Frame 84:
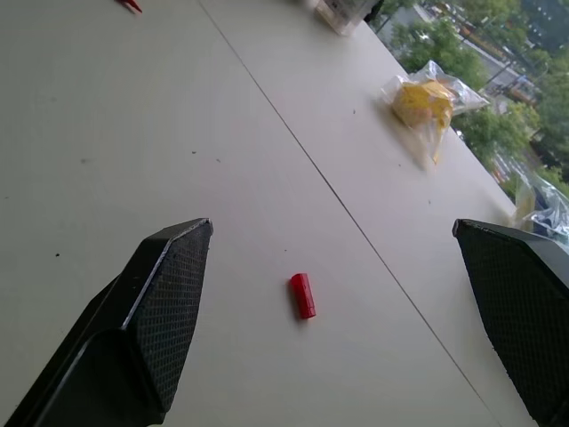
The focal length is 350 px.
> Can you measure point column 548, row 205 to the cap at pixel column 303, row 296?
37.8 centimeters
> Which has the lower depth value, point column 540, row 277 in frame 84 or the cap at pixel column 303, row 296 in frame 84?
point column 540, row 277 in frame 84
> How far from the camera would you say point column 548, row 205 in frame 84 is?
42.2 centimeters
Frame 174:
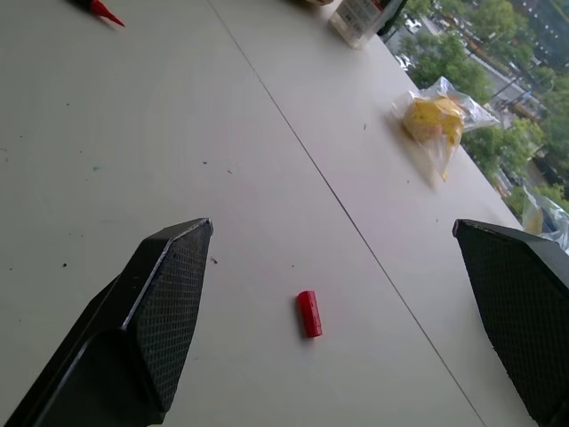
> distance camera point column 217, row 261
20.3 centimeters
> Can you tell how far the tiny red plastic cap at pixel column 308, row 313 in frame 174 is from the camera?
21.5 centimeters
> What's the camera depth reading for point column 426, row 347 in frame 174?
26.5 centimeters
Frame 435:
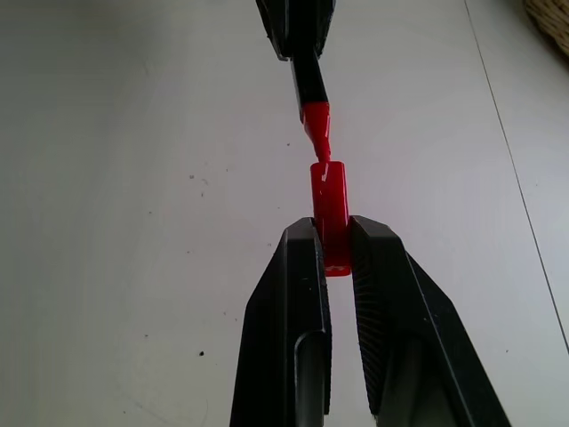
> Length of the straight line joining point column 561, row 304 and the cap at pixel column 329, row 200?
23.9 centimeters
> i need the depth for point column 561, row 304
24.1 centimeters
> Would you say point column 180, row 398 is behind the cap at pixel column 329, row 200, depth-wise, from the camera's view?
yes
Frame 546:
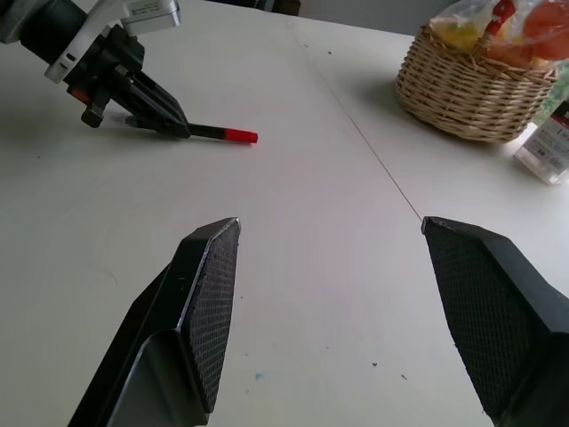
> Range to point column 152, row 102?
28.1 centimeters
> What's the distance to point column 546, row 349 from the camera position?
5.7 centimeters
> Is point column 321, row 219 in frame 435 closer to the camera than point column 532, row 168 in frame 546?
yes
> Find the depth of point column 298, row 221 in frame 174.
26.3 centimeters
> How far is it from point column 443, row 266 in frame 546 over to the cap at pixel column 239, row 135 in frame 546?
24.7 centimeters
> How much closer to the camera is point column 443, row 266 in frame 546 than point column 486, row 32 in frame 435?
25.1 centimeters
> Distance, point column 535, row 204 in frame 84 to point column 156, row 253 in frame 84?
48.3 centimeters
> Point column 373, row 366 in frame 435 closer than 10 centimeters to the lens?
yes
